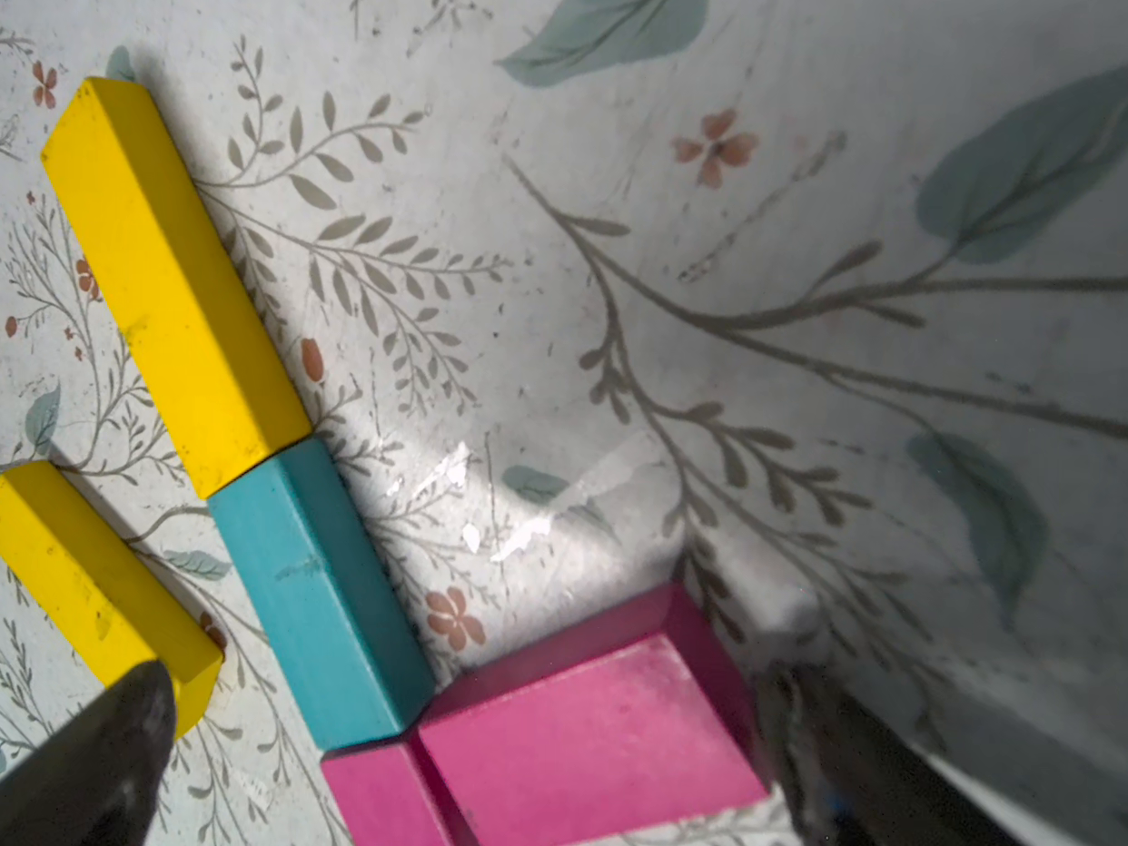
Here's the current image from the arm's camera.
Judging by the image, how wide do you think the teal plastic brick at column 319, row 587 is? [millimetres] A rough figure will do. My estimate is 31 mm.
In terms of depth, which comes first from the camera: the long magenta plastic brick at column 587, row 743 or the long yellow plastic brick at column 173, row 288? The long magenta plastic brick, it seems.
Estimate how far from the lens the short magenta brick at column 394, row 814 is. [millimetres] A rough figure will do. The camera is 131 mm from the short magenta brick at column 394, row 814.
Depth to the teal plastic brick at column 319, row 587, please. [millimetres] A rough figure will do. Its depth is about 130 mm.
